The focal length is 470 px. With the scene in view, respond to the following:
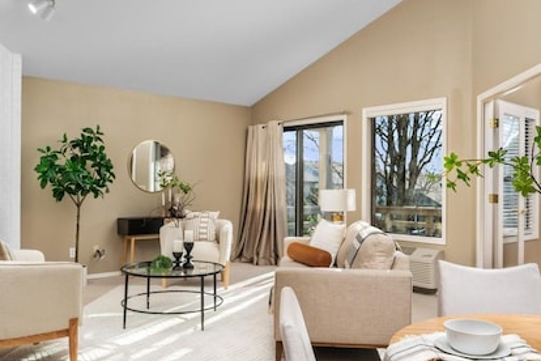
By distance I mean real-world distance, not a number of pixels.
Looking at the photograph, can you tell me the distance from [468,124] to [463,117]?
0.12 metres

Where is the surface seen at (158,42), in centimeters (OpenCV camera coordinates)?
(-122, -150, 514)

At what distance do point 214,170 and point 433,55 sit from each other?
11.1ft

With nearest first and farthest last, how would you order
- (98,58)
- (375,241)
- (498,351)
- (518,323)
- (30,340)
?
1. (498,351)
2. (518,323)
3. (30,340)
4. (375,241)
5. (98,58)

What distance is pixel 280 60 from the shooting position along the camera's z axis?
6.21 meters

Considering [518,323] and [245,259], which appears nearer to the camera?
[518,323]

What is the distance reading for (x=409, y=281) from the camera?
2.92m

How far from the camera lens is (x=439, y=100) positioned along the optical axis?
518 cm

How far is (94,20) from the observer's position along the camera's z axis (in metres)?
4.46

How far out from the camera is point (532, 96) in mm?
5518

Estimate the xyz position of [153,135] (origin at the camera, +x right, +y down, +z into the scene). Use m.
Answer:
(-1.59, -0.61, 6.36)

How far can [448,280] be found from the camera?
1.96m

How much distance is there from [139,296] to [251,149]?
3.16m

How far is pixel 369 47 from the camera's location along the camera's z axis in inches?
230

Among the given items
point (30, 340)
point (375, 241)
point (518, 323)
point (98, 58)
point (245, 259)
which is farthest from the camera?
point (245, 259)

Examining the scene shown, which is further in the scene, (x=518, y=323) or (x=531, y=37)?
(x=531, y=37)

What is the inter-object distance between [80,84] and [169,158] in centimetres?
146

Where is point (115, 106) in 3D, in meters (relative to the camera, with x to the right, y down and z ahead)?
(-1.99, -0.94, 6.01)

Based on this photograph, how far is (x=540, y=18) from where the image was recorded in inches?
133

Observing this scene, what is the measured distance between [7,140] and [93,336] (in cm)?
242

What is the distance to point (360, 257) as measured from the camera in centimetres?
322

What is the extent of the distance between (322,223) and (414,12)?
270 centimetres
